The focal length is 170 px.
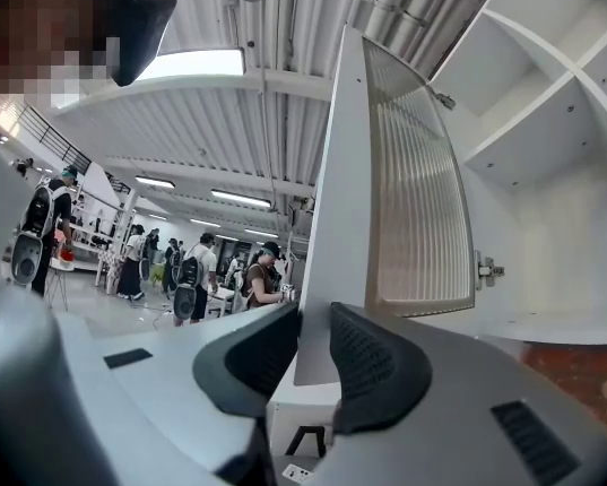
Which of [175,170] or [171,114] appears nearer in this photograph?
[171,114]

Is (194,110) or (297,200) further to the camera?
(297,200)

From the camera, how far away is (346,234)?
0.369 ft

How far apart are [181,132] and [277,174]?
1727 millimetres

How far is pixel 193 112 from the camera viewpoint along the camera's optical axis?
1.610m

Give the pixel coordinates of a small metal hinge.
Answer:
(485,269)

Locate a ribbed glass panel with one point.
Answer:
[413,199]

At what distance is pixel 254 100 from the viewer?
4.659 feet

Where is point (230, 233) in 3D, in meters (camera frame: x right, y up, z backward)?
(-1.938, 0.229, -4.341)

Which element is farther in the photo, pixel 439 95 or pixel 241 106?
pixel 241 106

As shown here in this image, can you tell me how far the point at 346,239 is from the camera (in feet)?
0.368

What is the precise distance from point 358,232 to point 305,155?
247.3 cm

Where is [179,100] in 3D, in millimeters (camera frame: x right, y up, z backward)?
(-1555, 1665, -1400)

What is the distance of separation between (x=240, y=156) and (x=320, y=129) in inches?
57.44

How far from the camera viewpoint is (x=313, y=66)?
0.999 m

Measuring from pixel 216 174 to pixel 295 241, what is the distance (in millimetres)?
2028

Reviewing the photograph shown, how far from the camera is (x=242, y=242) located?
4318mm

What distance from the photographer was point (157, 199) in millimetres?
3793

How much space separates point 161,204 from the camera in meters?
3.859
